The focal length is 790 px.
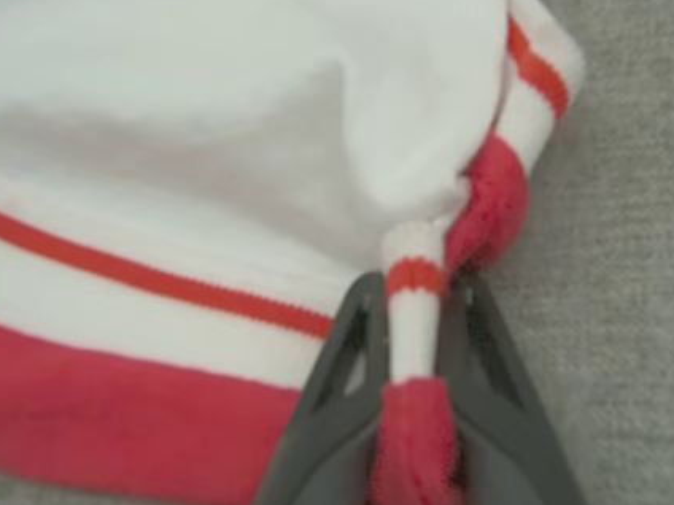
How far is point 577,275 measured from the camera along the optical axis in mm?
97

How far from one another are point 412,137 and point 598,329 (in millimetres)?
32

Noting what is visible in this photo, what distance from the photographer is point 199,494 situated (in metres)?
0.095

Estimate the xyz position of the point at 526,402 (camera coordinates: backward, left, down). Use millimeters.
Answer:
(-77, -19, 15)

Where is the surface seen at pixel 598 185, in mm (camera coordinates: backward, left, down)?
(-103, -35, -9)

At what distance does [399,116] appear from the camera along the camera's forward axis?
9.8 cm

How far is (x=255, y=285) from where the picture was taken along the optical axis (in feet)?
0.338

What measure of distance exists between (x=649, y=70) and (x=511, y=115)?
0.029 m

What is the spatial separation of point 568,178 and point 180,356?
56 millimetres

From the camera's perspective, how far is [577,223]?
101mm

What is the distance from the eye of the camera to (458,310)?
8.9cm

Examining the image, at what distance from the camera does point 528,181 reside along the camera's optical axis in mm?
106

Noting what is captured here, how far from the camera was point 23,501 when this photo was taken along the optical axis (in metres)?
0.103

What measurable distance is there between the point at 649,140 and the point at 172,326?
0.226ft

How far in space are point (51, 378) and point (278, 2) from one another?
6.1 centimetres

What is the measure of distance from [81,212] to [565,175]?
6.8 cm

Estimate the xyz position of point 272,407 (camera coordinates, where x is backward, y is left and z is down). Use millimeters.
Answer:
(-95, 8, 19)

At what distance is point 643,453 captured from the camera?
0.276 feet
